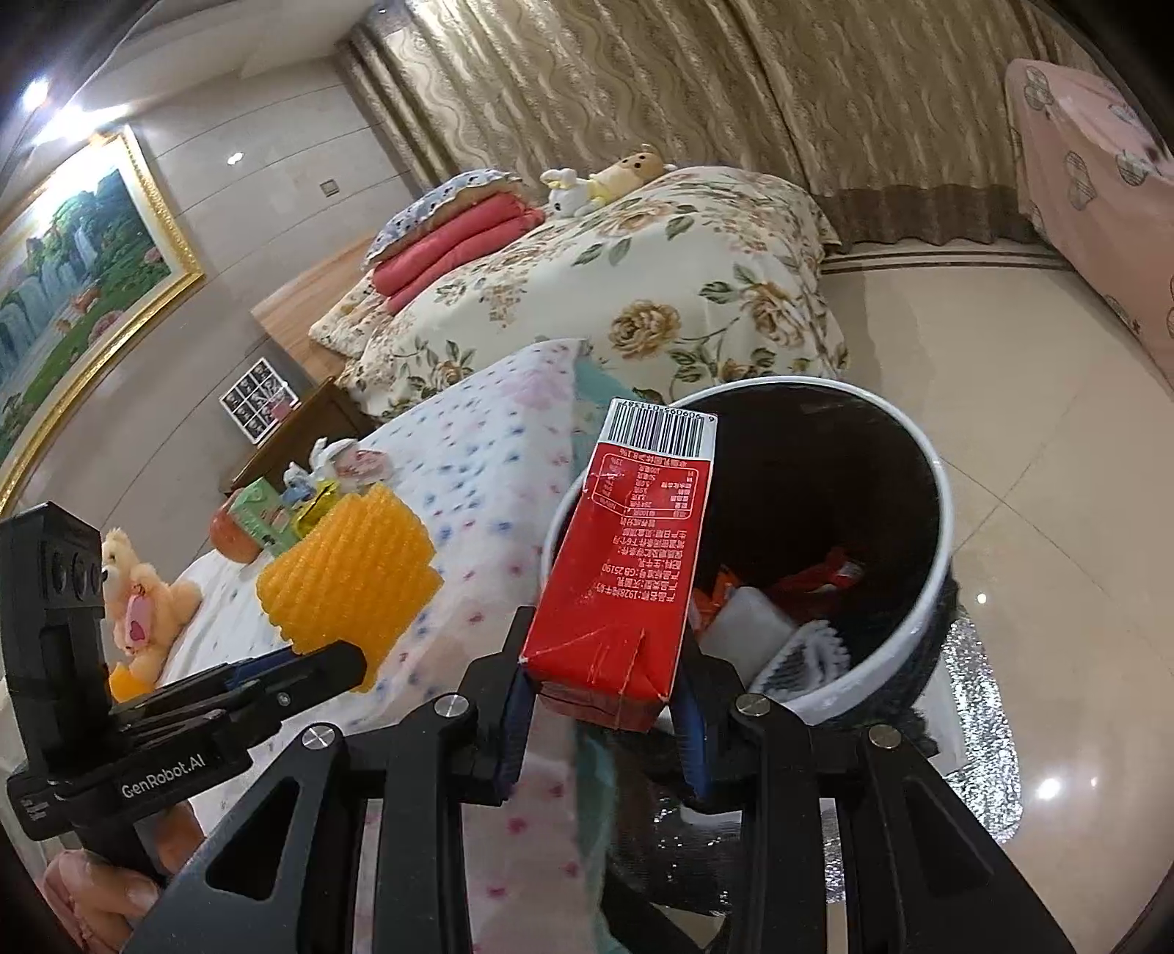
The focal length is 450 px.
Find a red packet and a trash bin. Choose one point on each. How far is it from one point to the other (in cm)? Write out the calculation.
Red packet: pixel (601, 647), depth ≈ 8.8 cm
Trash bin: pixel (817, 465), depth ≈ 26.1 cm
Offset across the image ≈ 14.8 cm
Depth offset = 26.1 − 8.8 = 17.3 cm
Total distance = √(offset across the image² + depth offset²) = √(14.8² + 17.3²) = 22.8 cm
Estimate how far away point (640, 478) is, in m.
0.12
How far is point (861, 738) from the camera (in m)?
0.07
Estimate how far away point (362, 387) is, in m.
1.36
